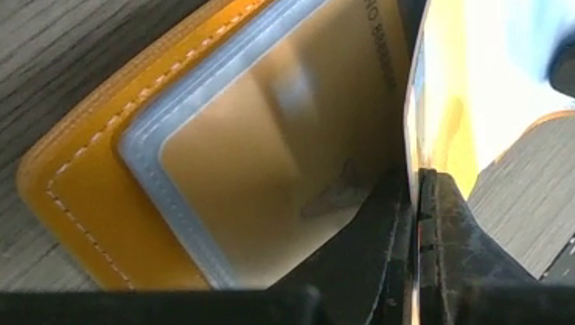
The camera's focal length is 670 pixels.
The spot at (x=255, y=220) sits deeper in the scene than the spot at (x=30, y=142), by 0.020m.
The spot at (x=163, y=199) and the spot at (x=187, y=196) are 0.004m apart.
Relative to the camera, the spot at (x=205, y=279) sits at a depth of 0.127m.
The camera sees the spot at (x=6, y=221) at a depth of 0.112m.
